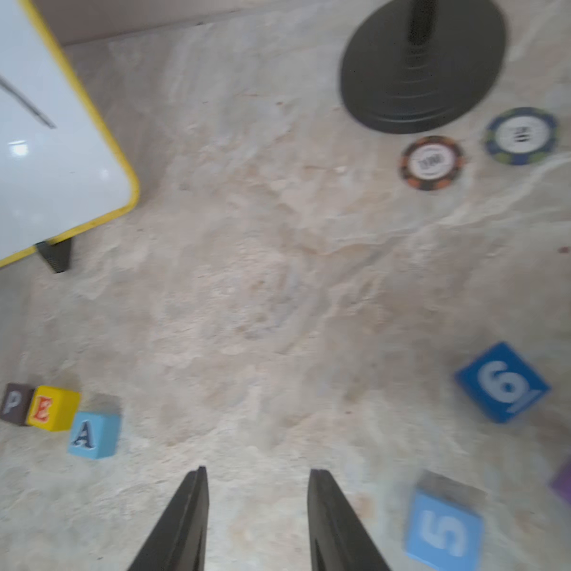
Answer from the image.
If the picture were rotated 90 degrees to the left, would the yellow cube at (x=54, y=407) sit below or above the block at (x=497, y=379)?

below

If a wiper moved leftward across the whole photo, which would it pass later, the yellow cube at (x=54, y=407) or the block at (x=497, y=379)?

the yellow cube

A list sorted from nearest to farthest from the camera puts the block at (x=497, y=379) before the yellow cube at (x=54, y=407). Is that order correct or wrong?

correct

